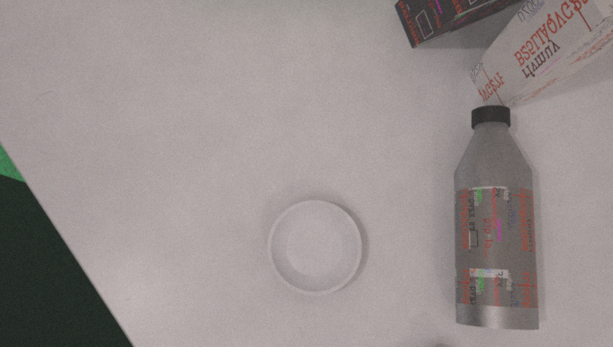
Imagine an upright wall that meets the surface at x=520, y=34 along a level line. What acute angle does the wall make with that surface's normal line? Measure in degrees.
90°.
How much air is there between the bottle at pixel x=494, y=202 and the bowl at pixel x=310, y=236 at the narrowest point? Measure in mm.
72 mm.
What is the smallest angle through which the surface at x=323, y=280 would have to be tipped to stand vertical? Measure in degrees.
49°.
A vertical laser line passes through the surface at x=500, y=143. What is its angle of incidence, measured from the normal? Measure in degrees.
26°.
